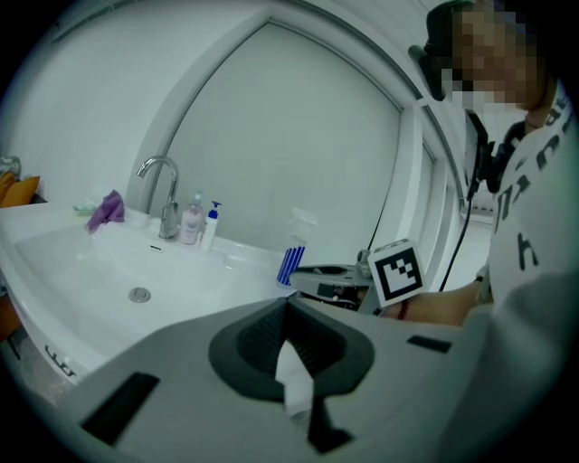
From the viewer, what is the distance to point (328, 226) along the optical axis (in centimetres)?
87.9

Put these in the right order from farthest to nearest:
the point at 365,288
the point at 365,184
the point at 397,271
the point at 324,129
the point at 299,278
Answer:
the point at 365,184
the point at 324,129
the point at 299,278
the point at 365,288
the point at 397,271

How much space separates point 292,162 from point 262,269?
1.920 ft

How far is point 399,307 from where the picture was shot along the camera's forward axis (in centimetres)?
15.0

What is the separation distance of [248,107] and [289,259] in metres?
0.807

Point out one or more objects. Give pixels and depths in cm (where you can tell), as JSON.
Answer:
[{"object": "purple cloth", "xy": [109, 209]}, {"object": "chrome faucet", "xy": [169, 221], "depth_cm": 36.6}]

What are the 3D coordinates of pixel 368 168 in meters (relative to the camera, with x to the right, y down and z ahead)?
(0.618, -0.475, 0.897)

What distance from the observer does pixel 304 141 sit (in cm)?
70.9

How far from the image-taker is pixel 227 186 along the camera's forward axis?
63.8 centimetres

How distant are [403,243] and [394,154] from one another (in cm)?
140.4

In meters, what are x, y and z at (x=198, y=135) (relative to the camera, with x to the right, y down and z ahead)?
(-0.449, -0.486, 0.536)

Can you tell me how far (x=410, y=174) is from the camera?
2.795 ft

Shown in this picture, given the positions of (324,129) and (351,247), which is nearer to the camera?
(324,129)

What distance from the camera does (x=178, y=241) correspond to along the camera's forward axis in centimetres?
40.2

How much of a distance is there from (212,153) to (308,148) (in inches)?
20.69

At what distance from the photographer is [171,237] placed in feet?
1.297

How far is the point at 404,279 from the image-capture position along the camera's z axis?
0.413 feet

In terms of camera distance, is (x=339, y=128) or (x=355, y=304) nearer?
(x=355, y=304)
